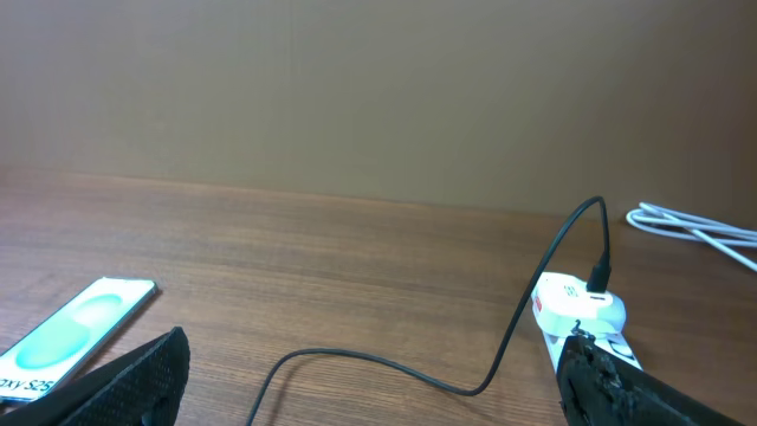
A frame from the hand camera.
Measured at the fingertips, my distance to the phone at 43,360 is 35 centimetres.
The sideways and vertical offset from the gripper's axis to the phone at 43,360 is 27 centimetres left and 17 centimetres down.
